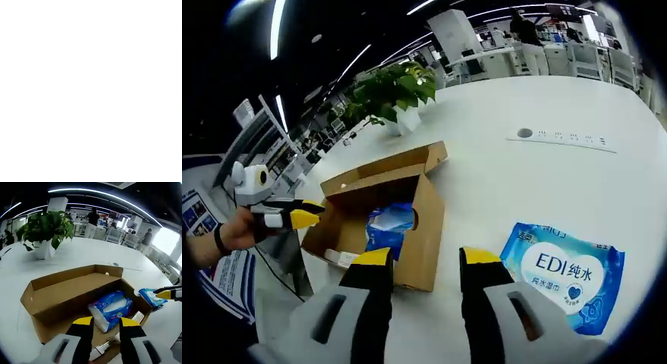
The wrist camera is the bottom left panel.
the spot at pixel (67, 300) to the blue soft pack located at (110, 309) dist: 11.8 cm
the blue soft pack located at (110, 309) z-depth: 19.7 cm
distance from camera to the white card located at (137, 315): 17.6 cm
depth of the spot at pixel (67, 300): 17.0 cm
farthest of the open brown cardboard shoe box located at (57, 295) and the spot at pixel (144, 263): the spot at pixel (144, 263)
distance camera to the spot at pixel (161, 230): 272.9 cm
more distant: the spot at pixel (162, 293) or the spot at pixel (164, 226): the spot at pixel (164, 226)
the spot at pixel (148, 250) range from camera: 296.4 cm
